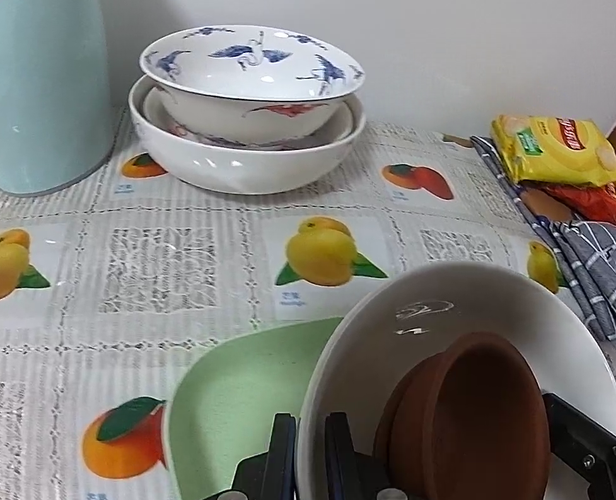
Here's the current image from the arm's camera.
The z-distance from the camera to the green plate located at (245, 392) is nineteen centimetres.
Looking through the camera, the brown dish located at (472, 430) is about twelve centimetres away.
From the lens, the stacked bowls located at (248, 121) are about twenty-five centimetres away.
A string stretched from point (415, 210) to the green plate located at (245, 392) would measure twenty-four centimetres.
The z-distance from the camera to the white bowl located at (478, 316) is thirteen centimetres.
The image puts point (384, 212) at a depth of thirty-four centimetres.
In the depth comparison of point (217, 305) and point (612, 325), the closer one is point (217, 305).
